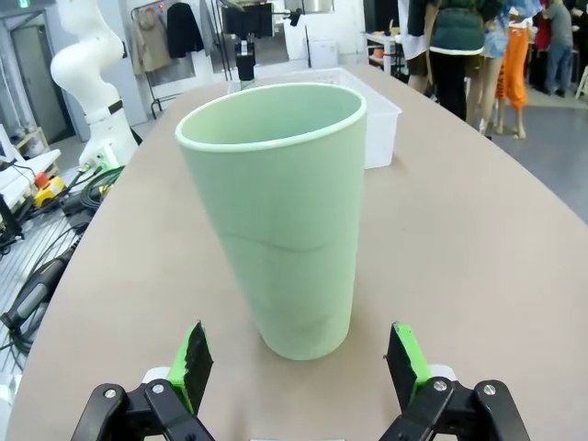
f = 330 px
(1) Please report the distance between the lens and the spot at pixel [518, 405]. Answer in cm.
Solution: That's 15.8cm.
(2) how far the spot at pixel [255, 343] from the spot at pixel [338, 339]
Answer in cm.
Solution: Looks like 6.0cm.
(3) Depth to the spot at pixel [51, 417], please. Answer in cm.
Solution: Somewhere near 17.9cm.
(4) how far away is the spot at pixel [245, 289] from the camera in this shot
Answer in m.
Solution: 0.177m or so.
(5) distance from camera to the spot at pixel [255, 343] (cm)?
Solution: 22.9cm.
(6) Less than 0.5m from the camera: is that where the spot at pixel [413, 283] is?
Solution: yes
